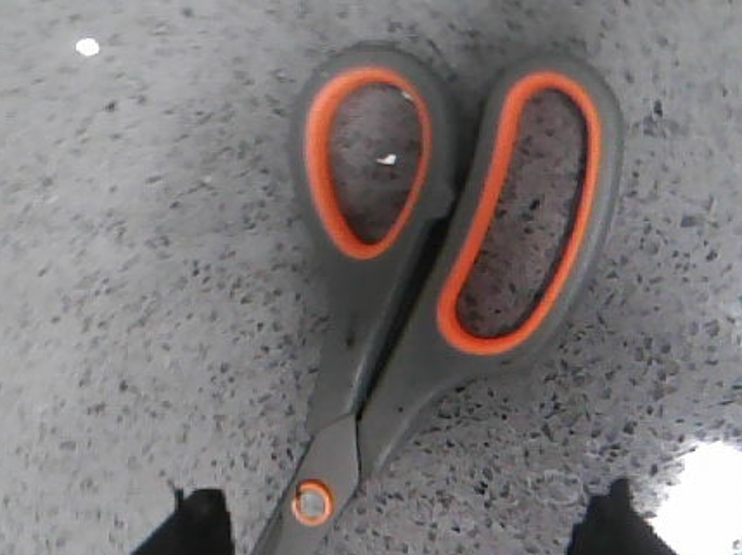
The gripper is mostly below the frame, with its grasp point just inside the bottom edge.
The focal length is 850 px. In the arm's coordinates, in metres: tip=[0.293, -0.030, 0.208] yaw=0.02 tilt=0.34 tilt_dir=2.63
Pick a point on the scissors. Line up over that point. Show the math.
Scissors: pixel (398, 341)
Going straight down, the gripper lands at: (511, 384)
Error right in the image ≈ -0.026 m
Error up in the image ≈ 0.011 m
Image right, in the arm's axes = (cos(yaw), sin(yaw)) = (cos(0.02), sin(0.02)) = (1.000, 0.020)
Image up, in the arm's axes = (-sin(yaw), cos(yaw)) = (-0.020, 1.000)
Move = error right × image right + error up × image up = -0.026 × (1.000, 0.020) + 0.011 × (-0.020, 1.000) = (-0.026, 0.010) m
New position = tip + move = (0.293, -0.030) + (-0.026, 0.010) = (0.267, -0.020) m
Length of the move = √((-0.026)² + 0.010²) = 0.028 m
Lined up to begin with (within 0.02 m)? 0.028 ≥ 0.02, so no
